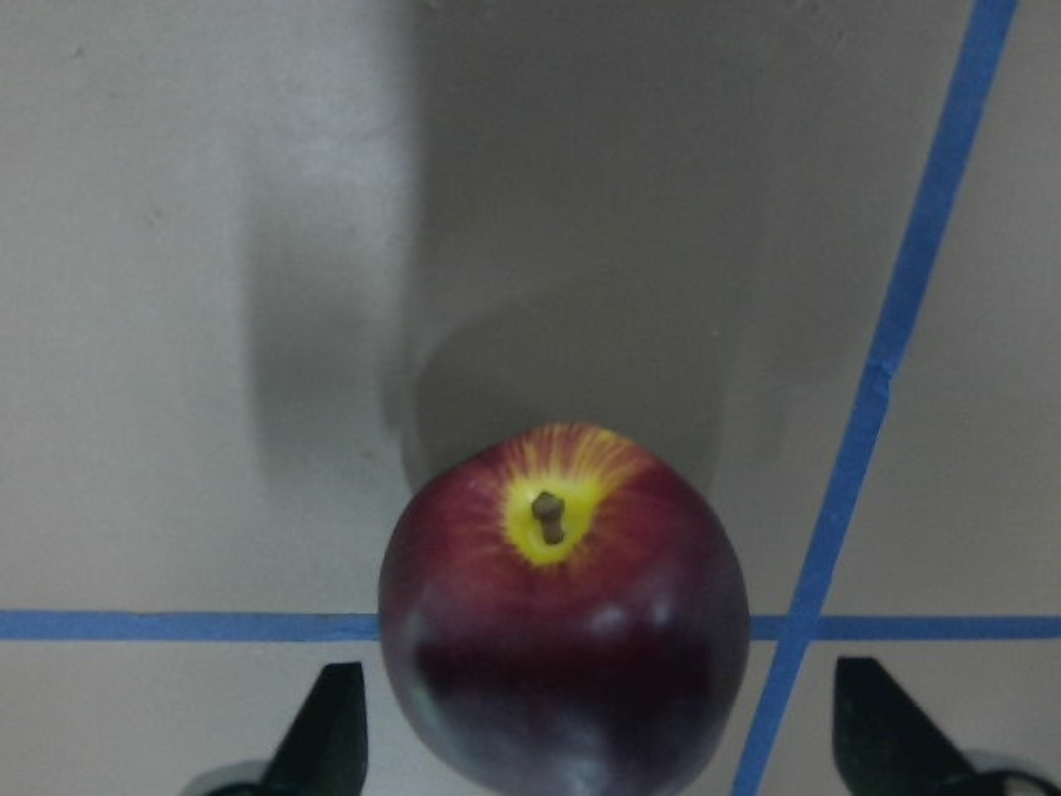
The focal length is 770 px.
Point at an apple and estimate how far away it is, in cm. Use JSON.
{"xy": [566, 601], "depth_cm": 13.9}
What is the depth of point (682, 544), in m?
0.147
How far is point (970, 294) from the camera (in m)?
0.191
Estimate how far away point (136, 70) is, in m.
0.147
